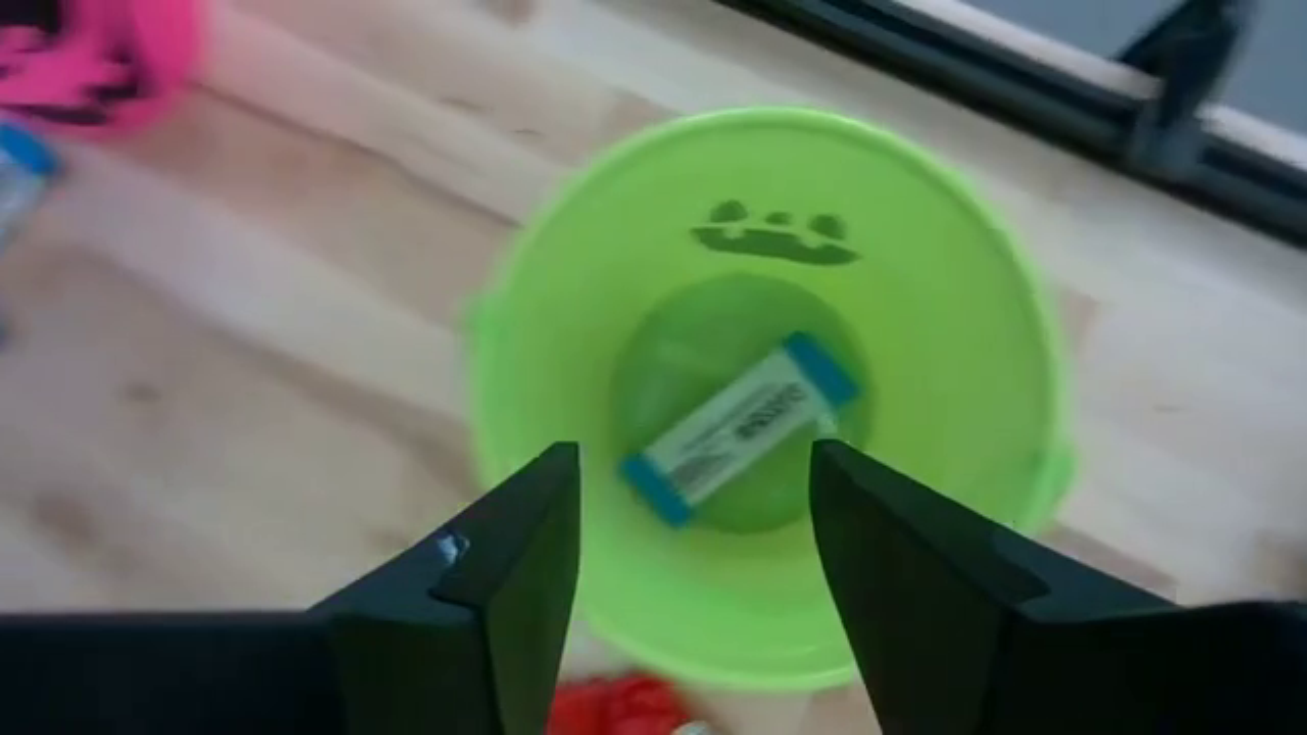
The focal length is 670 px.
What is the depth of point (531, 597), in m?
0.072
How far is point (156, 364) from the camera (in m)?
0.305
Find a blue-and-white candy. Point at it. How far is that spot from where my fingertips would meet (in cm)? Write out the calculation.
Where the fingertips would meet: pixel (716, 478), depth ≈ 10.9 cm
Blue-and-white candy: pixel (738, 427), depth ≈ 26.4 cm
Ahead = object depth - fingertip depth = 26.4 - 10.9 = 15.5 cm
Right of the fingertips ≈ 2.4 cm
Down from the fingertips ≈ 0.7 cm
Straight-line distance = √(ahead² + right² + down²) = √(15.5² + 2.4² + 0.7²) = 15.7 cm
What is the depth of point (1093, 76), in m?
0.266
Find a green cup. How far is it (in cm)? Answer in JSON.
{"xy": [940, 348], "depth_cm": 20.2}
